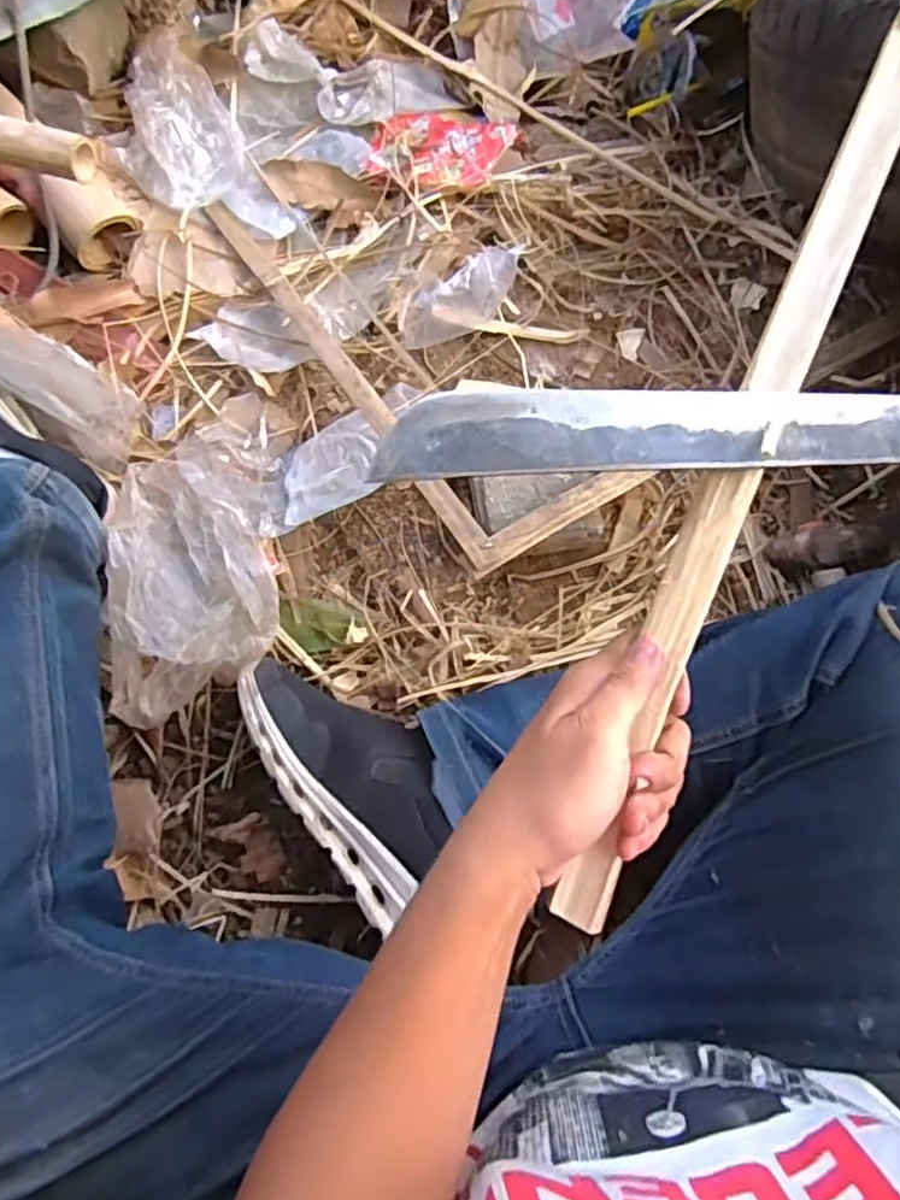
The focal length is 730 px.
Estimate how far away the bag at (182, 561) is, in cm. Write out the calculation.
Endpoints: (253, 397), (131, 726)
Actual size ~ 29.4 cm
Apparent size = sqrt((253 - 131)**2 + (726 - 397)**2) = 351 px
Depth = focal length * actual size / apparent size = 730 * 29.4 / 351 = 61.1 cm
